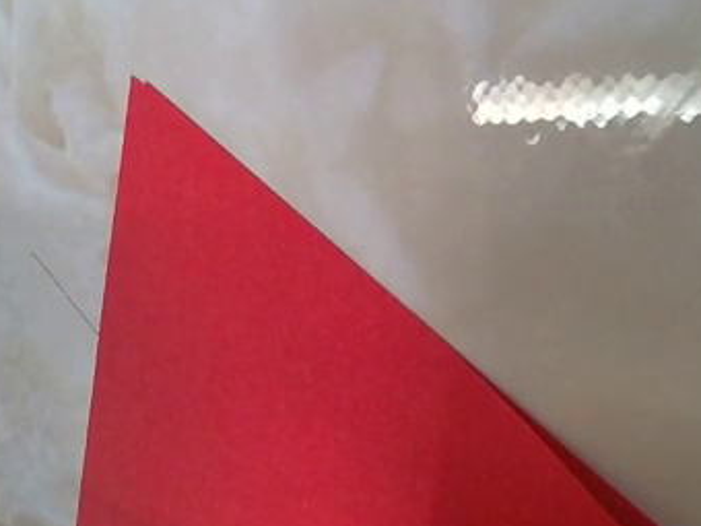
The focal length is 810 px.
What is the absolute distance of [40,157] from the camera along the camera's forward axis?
13.4 centimetres

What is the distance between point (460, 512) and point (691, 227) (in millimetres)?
41

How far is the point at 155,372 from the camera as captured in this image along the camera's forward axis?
0.406ft

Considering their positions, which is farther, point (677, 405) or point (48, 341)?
point (48, 341)

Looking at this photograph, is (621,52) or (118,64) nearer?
(621,52)

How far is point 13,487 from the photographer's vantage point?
18.2cm

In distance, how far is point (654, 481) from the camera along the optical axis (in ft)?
0.229

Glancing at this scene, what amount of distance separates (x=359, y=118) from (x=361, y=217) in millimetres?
10

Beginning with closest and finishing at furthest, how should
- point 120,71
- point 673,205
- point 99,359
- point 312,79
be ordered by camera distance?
point 673,205 → point 312,79 → point 120,71 → point 99,359

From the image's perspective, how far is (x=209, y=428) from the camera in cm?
11.7

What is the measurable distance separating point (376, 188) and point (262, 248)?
0.020 meters

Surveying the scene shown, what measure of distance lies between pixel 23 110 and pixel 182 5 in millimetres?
47

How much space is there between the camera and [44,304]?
147 millimetres

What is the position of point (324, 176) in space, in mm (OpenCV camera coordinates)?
(-3, -9, 90)

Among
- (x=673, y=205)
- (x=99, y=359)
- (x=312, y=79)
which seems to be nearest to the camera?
(x=673, y=205)

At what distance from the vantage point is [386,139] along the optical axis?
3.22 inches

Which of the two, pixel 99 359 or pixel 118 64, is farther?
pixel 99 359

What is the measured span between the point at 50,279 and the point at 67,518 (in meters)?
0.054

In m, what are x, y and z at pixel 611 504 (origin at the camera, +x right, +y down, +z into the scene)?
(0.024, 0.023, 0.073)

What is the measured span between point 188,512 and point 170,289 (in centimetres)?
3.7

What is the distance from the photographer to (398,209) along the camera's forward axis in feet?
0.273

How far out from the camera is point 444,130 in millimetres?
77

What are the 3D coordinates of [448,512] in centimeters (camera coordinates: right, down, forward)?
(1.1, 2.7, 8.7)
